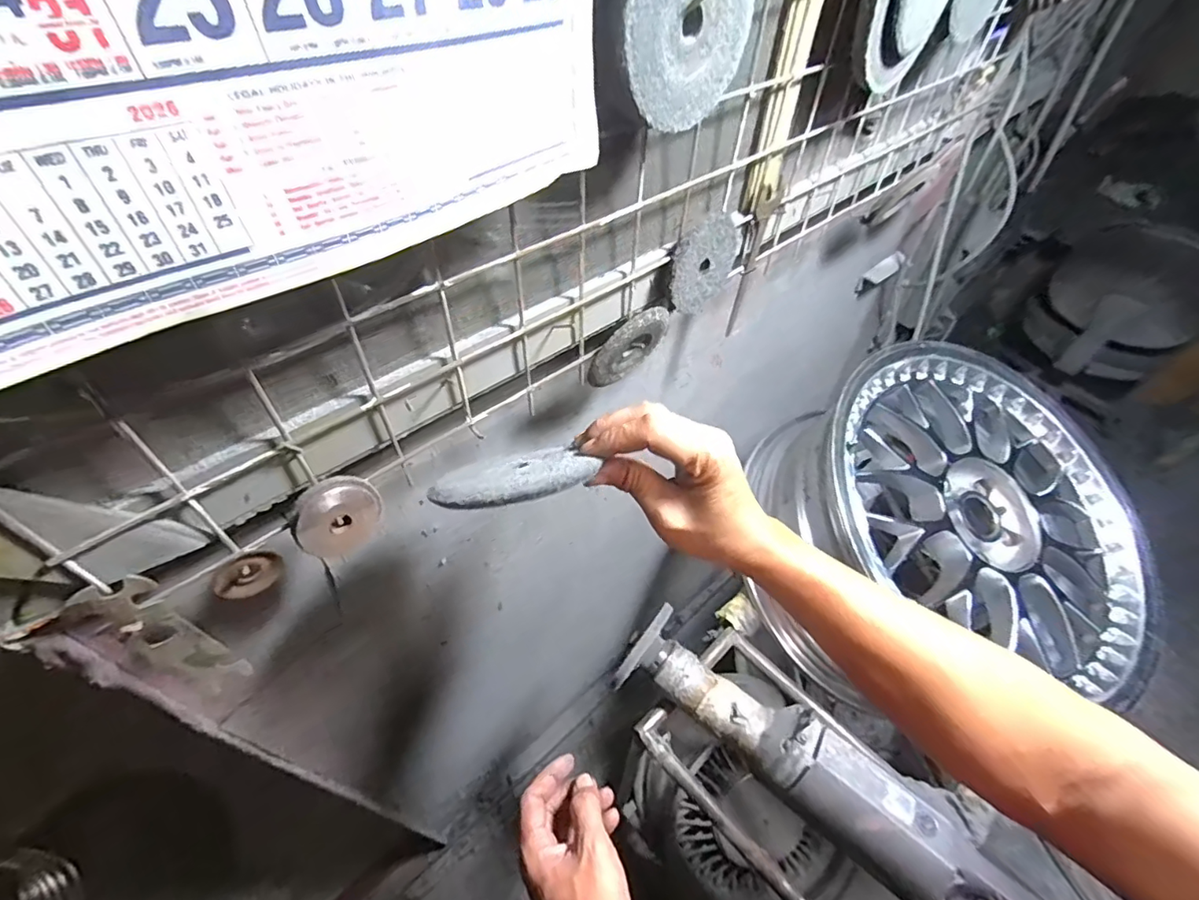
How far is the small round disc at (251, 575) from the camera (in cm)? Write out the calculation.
Edge pixels: (213, 593), (282, 558)
True size ≈ 4.5 cm
Apparent size = √((282 - 213)² + (593 - 558)²) = 77 px
Focal length ≈ 530 px
Depth = focal length · true size / apparent size = 530 · 4.5 / 77 = 31.0 cm
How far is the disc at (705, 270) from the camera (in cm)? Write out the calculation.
Edge pixels: (724, 212), (680, 313)
True size ≈ 9.6 cm
Apparent size = √((724 - 680)² + (313 - 212)²) = 110 px
Depth = focal length · true size / apparent size = 530 · 9.6 / 110 = 46.3 cm
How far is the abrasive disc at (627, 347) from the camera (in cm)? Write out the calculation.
Edge pixels: (665, 307), (590, 386)
True size ≈ 9.4 cm
Apparent size = √((665 - 590)² + (386 - 307)²) = 109 px
Depth = focal length · true size / apparent size = 530 · 9.4 / 109 = 45.7 cm
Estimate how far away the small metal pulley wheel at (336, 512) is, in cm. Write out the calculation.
Edge pixels: (290, 516), (382, 516)
True size ≈ 5.6 cm
Apparent size = 382 - 290 = 92 px
Depth = focal length · true size / apparent size = 530 · 5.6 / 92 = 32.3 cm
